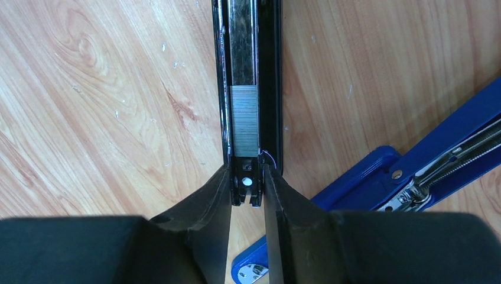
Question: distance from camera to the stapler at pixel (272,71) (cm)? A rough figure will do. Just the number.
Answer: 12

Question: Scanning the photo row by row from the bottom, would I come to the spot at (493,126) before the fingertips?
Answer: no

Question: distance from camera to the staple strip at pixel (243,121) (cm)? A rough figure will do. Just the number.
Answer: 12

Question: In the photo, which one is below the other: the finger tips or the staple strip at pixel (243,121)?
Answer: the finger tips

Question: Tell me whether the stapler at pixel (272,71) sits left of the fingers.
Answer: no

